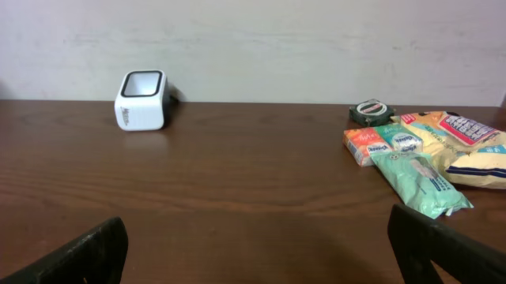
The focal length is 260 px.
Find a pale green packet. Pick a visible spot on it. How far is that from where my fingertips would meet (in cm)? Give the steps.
Where the fingertips would meet: pixel (250, 235), depth ~ 9.5 cm
Pale green packet: pixel (428, 193), depth ~ 30.2 cm
Ahead = object depth - fingertip depth = 30.2 - 9.5 = 20.7 cm
Right of the fingertips ~ 21.1 cm
Down from the fingertips ~ 2.8 cm
Straight-line distance = sqrt(ahead**2 + right**2 + down**2) = sqrt(20.7**2 + 21.1**2 + 2.8**2) = 29.7 cm
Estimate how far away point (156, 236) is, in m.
0.292
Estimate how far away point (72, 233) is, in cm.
29.6
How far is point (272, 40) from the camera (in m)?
0.534
